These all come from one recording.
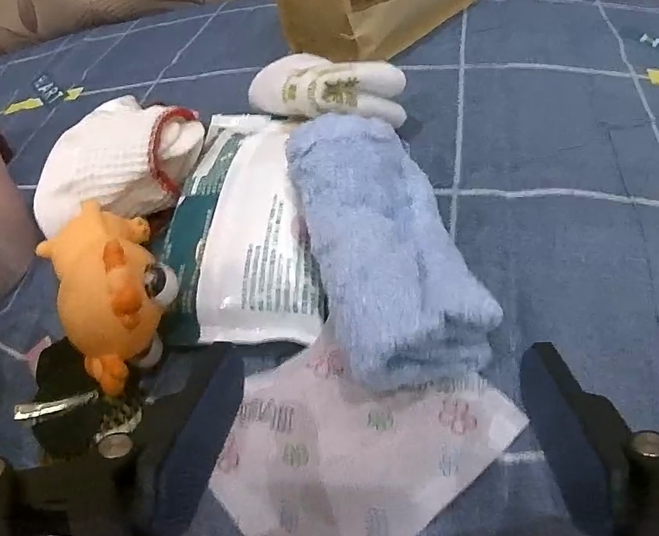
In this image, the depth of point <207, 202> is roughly 20.4 cm.
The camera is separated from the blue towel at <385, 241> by 14.9 cm.
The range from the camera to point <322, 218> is 16.4 cm.
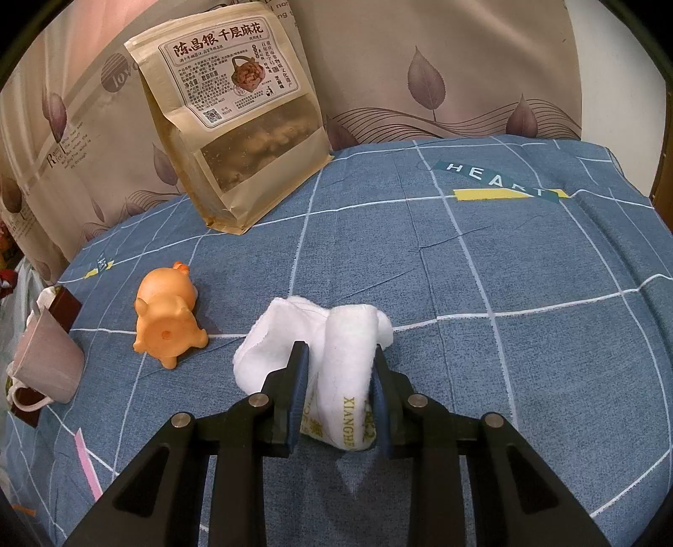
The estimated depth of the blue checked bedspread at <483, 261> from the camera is 15.0 cm.
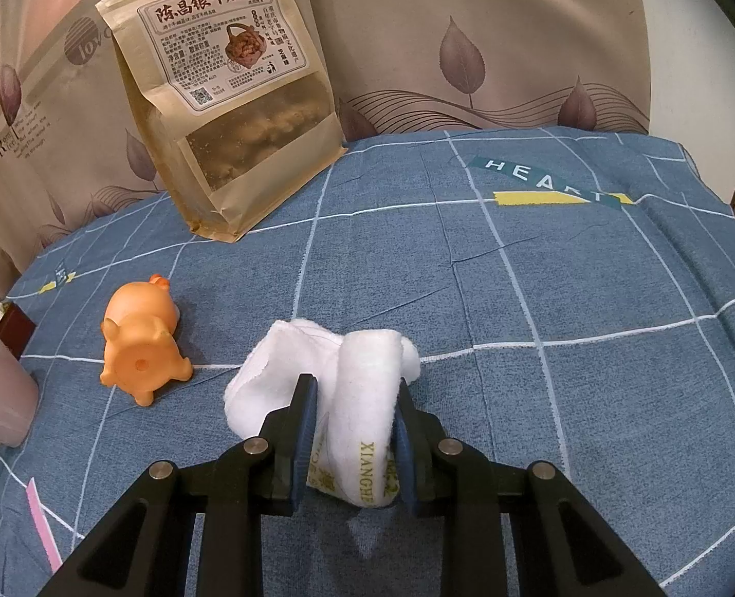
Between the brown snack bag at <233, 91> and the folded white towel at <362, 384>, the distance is 23.0 cm.
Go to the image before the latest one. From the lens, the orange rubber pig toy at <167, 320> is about 13.2 cm away.
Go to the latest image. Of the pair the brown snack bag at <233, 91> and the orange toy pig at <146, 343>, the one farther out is the brown snack bag.
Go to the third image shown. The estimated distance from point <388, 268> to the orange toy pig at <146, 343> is 13.7 cm.
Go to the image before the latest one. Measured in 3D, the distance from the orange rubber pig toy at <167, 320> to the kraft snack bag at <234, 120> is 18.1 cm.
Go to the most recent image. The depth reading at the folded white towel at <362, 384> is 9.7 cm.
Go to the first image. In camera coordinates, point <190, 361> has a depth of 19.4 cm.
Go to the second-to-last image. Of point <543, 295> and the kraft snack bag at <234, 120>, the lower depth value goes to point <543, 295>.
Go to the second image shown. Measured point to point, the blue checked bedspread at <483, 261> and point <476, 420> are 11.4 cm apart.
